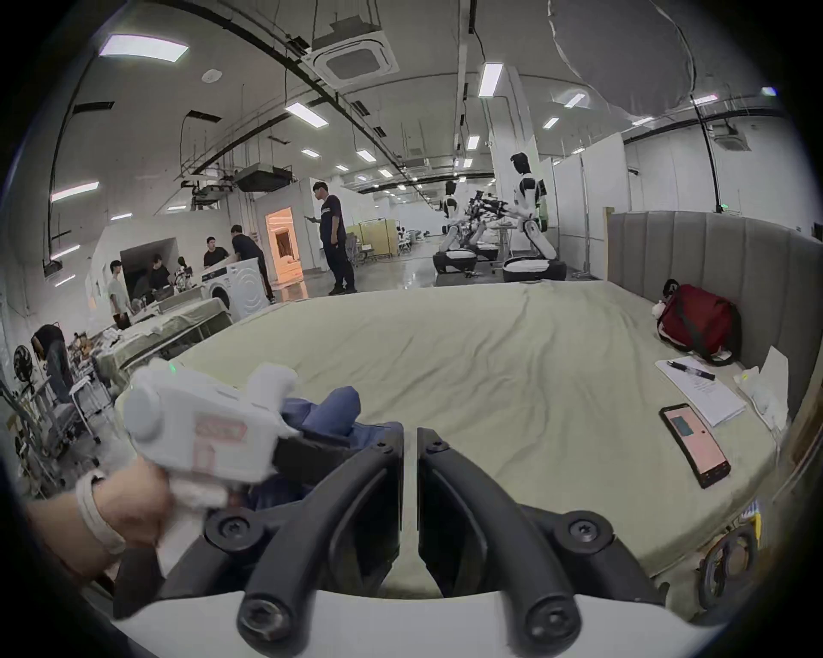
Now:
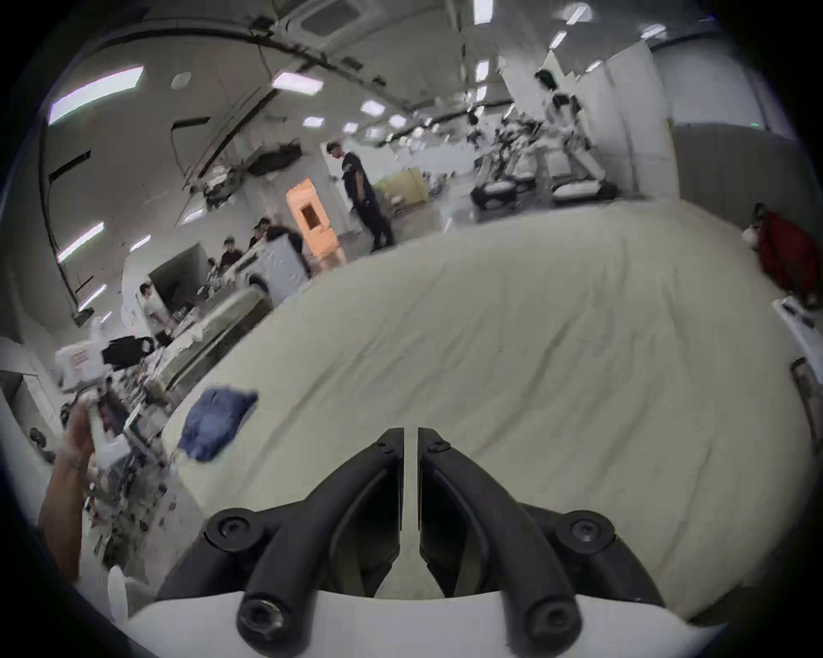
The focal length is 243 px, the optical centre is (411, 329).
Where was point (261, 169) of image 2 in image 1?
[249, 186]
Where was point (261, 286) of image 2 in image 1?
[223, 301]
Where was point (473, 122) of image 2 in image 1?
[449, 192]
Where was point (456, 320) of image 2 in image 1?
[363, 356]
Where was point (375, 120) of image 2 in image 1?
[366, 166]
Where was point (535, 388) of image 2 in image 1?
[394, 402]
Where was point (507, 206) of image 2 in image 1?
[463, 273]
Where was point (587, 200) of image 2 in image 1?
[535, 276]
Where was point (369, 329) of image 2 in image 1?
[303, 354]
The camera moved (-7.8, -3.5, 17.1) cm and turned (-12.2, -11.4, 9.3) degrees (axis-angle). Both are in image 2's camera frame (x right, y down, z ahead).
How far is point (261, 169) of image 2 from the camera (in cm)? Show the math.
Match in image 1: (249, 186)
Lens distortion: too large to triangulate
Depth: about 499.4 cm
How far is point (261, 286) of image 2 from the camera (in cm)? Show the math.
Match in image 1: (223, 301)
Lens distortion: too large to triangulate
Depth: about 253.4 cm
